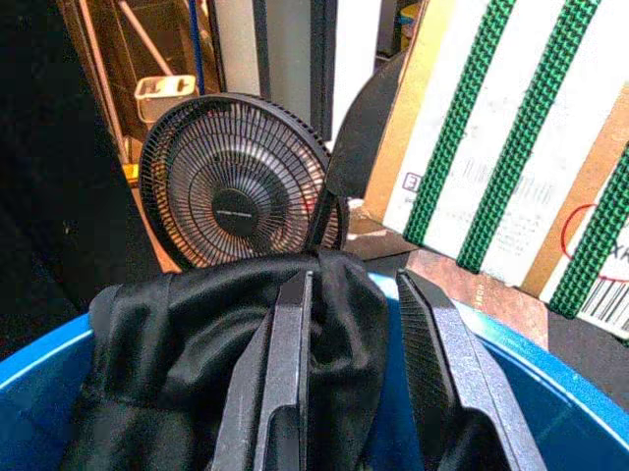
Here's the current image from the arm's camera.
Tell me the distance from the viewpoint to the spot at column 526, row 107.
22.6 cm

How far does the camera sit from the spot at column 111, row 341?
17.1 cm

How far into the scene is the spot at column 476, row 256, counting from the camera?
25.8 cm

ok so the spot at column 64, row 209 and the spot at column 488, row 262, which one is further away from the camera in this shot
The spot at column 64, row 209

Of the two, the spot at column 20, row 256 and the spot at column 230, row 225, which one is farther back?
The spot at column 230, row 225

Please give distance of the spot at column 230, row 225 from the spot at column 526, row 107.
42.9 cm

Let me check the distance from the spot at column 111, row 341 to the spot at column 488, row 262.
21.8 cm

